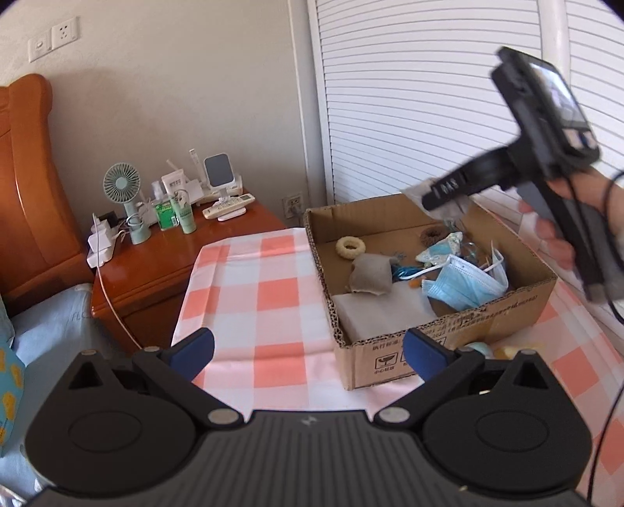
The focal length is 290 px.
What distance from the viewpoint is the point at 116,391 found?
0.061 m

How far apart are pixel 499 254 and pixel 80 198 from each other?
1.038m

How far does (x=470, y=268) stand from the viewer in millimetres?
299

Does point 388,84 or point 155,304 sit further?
point 388,84

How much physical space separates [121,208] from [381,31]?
0.879m

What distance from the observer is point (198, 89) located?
733mm

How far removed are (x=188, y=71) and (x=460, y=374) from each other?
958 millimetres

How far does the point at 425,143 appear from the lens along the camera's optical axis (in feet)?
2.007

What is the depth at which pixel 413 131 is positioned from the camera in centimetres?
62.6

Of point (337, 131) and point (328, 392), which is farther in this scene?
point (337, 131)

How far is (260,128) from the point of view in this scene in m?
0.901

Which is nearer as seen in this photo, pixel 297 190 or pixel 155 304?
pixel 155 304

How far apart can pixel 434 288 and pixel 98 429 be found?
317 mm

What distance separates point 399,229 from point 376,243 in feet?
0.182

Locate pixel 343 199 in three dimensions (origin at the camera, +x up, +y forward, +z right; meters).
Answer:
(0.232, 1.041, 0.124)

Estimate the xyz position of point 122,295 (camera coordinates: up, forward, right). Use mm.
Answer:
(-69, 510, -386)

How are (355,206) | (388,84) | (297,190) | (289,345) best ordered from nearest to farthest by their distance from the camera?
(289,345)
(355,206)
(388,84)
(297,190)

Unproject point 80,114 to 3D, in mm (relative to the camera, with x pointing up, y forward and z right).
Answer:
(431, 566, -667)

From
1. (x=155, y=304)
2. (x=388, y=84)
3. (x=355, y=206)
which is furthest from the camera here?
(x=388, y=84)

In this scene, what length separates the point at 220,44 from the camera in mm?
683

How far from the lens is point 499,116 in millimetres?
408

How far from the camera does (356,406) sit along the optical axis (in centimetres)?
24.9

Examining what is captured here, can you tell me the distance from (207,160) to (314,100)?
1.597ft
